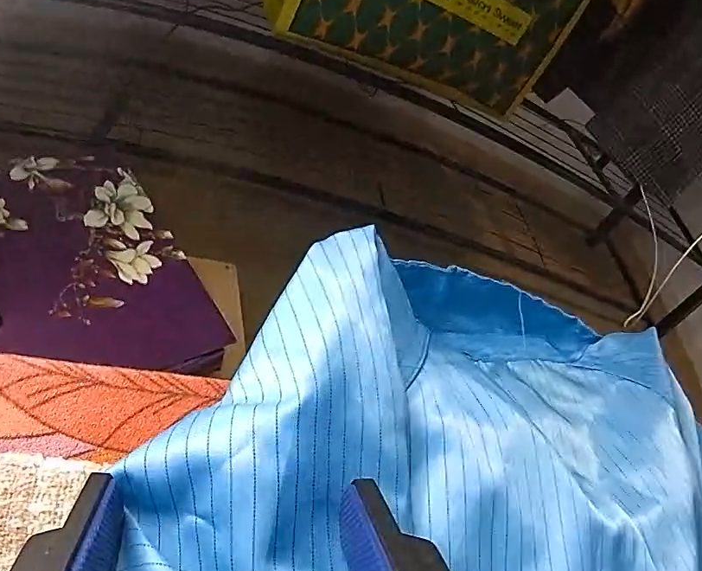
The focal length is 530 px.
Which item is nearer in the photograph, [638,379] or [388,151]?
[638,379]

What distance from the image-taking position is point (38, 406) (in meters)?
0.12

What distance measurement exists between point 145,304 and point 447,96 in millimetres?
482

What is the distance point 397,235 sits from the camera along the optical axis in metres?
0.81

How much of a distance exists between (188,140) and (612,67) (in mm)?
593

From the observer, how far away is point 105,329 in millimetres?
287

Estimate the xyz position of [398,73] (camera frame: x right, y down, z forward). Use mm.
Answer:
(67, -252, 605)

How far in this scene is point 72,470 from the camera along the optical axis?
0.359 feet

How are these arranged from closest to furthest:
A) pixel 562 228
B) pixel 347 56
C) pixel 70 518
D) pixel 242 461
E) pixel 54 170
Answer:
1. pixel 70 518
2. pixel 242 461
3. pixel 54 170
4. pixel 347 56
5. pixel 562 228

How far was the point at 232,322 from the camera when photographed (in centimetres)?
39.8

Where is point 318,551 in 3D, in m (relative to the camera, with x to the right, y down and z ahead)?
(-0.005, 0.058, 0.107)

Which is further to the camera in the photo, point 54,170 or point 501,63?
point 501,63

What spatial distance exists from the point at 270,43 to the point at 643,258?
119.3 cm

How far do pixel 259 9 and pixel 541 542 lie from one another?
2.030ft

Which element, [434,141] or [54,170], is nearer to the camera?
[54,170]

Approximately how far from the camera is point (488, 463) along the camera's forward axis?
146 millimetres

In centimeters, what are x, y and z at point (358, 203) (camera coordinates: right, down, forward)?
(1.3, -12.2, 79.9)

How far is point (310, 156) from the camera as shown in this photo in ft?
2.70

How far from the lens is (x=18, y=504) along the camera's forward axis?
97 mm

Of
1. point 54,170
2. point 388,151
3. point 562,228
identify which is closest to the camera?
point 54,170

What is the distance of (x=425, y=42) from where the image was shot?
1.878 feet

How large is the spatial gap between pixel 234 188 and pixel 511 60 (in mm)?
397

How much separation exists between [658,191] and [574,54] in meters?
0.22
